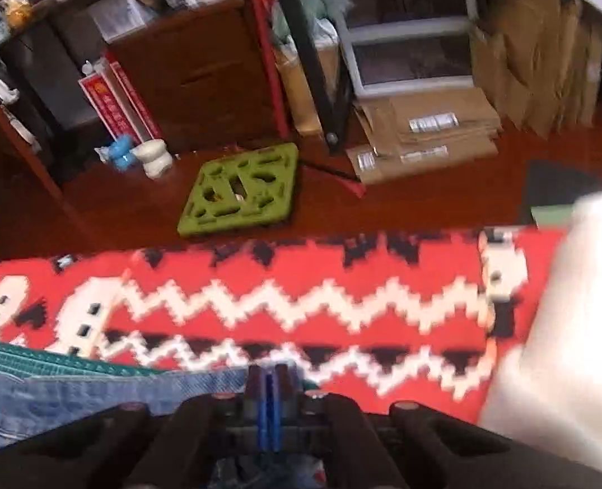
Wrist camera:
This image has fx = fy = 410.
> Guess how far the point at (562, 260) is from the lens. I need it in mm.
115mm
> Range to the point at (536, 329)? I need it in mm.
115mm
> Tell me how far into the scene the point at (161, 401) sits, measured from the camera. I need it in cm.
17.9cm
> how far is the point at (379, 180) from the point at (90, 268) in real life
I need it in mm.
858mm
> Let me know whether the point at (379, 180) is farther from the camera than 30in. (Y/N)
Y
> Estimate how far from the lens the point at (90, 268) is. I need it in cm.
28.5cm
